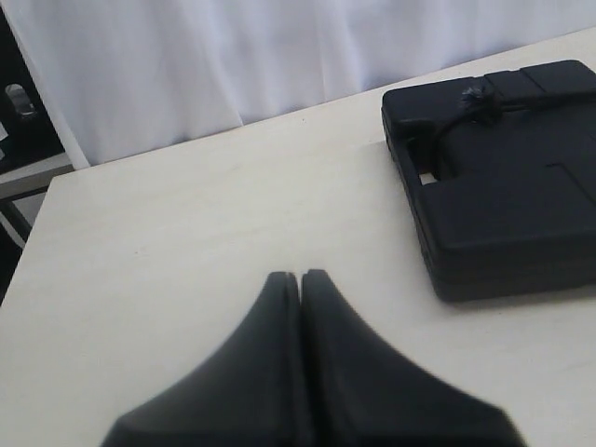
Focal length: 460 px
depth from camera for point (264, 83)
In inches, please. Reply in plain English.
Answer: The range from the camera to point (264, 83) is 26.1 inches.
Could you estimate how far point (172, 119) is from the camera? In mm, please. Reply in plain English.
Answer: The z-distance from the camera to point (172, 119) is 667 millimetres.
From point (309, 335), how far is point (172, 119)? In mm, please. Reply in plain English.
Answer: The actual distance between point (309, 335) and point (172, 119) is close to 619 millimetres.
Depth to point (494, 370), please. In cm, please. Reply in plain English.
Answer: Point (494, 370) sits 29.0 centimetres from the camera.
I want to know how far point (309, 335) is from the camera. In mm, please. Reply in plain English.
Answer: From where the picture was taken, point (309, 335) is about 94 millimetres away.
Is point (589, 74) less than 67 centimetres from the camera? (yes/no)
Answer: Yes
